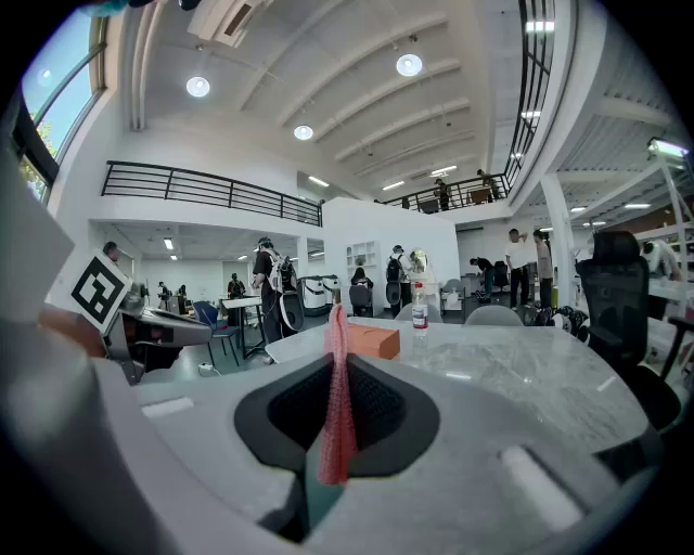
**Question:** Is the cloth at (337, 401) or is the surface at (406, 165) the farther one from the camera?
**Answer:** The surface at (406, 165)

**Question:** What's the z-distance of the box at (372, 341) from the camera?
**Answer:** 0.48 m

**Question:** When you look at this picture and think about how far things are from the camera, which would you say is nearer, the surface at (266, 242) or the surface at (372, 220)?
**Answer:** The surface at (266, 242)

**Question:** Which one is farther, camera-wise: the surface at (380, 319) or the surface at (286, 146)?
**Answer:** The surface at (286, 146)

